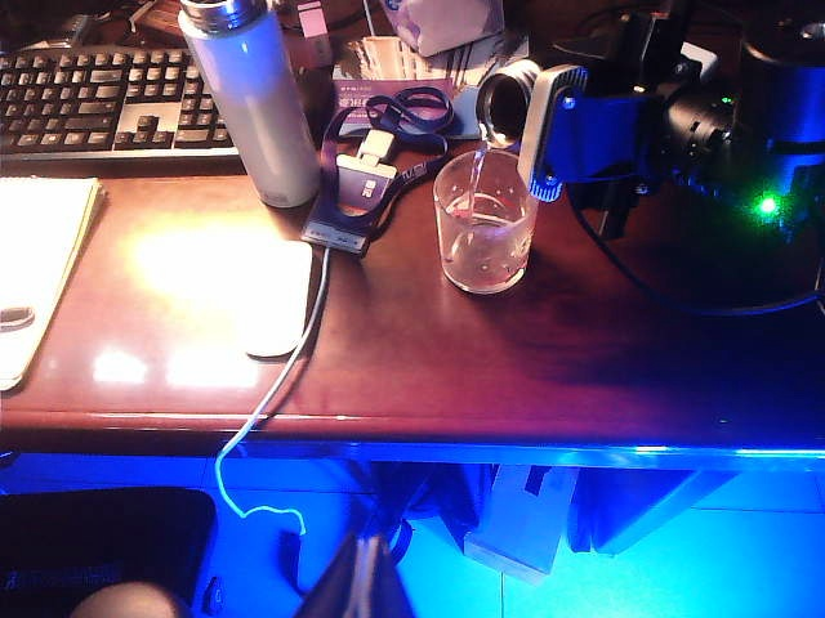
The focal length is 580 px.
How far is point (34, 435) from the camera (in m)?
0.467
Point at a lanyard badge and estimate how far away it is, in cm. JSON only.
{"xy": [359, 186], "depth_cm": 55.3}
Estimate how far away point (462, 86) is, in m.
0.611
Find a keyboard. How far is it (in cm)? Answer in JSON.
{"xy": [84, 108], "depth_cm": 59.8}
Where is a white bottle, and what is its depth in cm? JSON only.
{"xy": [233, 35], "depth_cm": 40.8}
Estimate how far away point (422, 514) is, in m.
1.235
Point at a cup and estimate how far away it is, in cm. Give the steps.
Position in the image: (485, 237)
Edge pixels: (481, 150), (495, 291)
Span in pixels = √((495 - 481)² + (291 - 150)²) = 142 px
Physical span ≈ 11.4 cm
Depth = focal length · physical span / span in pixels = 580 · 11.4 / 142 = 46.6 cm
